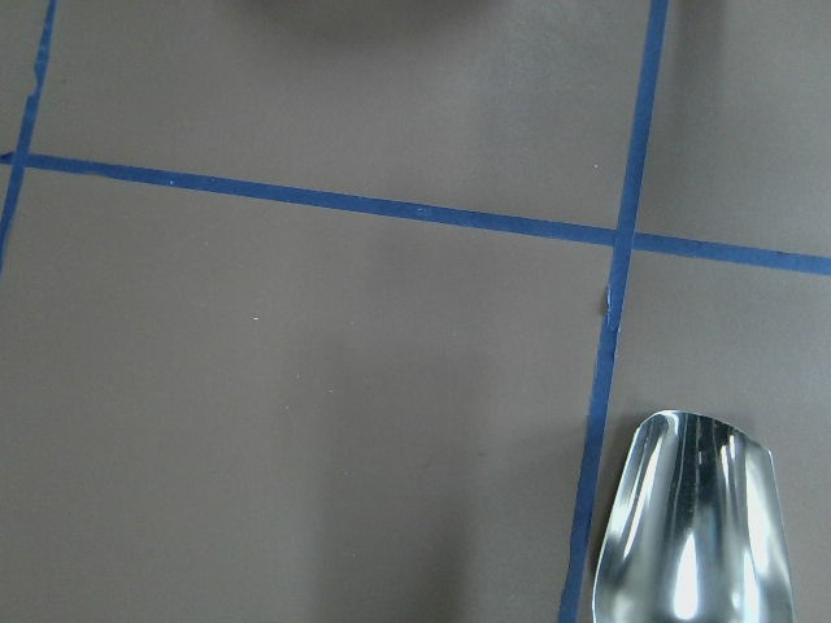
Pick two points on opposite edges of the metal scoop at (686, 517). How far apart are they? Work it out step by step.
Actual size: about 8.9 cm
Endpoints: (610, 517), (781, 517)
Size in the image = 781 - 610 = 171 px
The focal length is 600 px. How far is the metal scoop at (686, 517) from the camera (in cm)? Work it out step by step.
Depth = focal length * actual size / size in the image = 600 * 8.9 / 171 = 31.2 cm
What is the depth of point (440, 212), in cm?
36.8
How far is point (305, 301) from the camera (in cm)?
37.3
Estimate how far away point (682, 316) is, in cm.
34.5
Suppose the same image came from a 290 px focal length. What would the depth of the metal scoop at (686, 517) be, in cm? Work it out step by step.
Depth = focal length * actual size / size in the image = 290 * 8.9 / 171 = 15.1 cm
